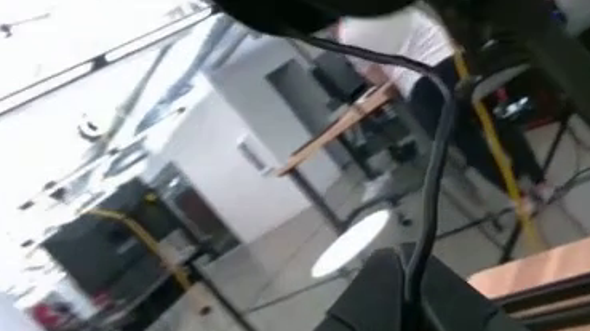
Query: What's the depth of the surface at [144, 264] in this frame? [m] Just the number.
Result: 2.688
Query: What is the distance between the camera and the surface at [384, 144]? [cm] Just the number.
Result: 363.5
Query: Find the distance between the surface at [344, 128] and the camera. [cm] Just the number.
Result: 302.7
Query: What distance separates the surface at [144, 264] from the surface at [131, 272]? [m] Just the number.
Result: 0.069
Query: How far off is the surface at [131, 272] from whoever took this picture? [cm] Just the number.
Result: 266.4
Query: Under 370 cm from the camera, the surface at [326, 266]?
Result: yes
